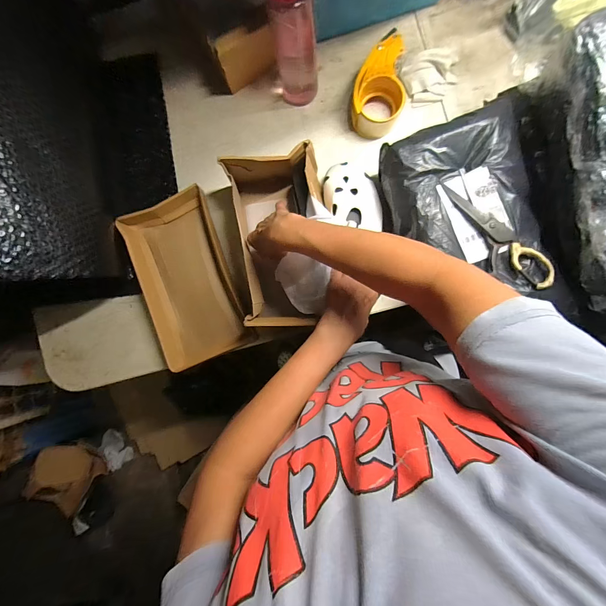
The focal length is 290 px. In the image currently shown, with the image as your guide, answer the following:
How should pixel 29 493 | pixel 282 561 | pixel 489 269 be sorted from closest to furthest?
pixel 282 561, pixel 489 269, pixel 29 493

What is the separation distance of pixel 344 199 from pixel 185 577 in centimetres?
49.6

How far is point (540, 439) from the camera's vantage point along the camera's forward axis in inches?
6.25

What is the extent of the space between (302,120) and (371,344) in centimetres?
45.4

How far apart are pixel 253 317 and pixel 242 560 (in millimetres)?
314

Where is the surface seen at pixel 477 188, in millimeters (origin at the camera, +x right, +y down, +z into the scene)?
(255, -169, 424)

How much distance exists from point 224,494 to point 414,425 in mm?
198

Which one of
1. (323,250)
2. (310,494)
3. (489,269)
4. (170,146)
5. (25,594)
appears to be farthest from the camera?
(25,594)

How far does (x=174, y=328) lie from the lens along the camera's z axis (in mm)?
576

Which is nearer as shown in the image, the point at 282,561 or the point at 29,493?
the point at 282,561

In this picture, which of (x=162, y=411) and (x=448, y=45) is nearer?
(x=448, y=45)

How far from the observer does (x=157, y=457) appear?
3.828ft

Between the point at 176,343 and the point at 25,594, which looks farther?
the point at 25,594

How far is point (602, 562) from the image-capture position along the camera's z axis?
0.11 meters

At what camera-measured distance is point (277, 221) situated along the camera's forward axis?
14.71 inches

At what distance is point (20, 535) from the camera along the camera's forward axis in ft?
5.13

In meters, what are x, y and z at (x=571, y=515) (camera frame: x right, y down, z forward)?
(0.115, 0.091, 0.124)

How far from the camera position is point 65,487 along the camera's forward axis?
110.6 centimetres

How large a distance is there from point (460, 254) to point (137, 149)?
63.3cm

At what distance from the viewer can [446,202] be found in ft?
1.42

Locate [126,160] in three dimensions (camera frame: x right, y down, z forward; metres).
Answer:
(-0.351, -0.284, 0.574)

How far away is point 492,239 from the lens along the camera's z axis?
1.356 ft

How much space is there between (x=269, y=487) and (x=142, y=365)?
47.0 cm
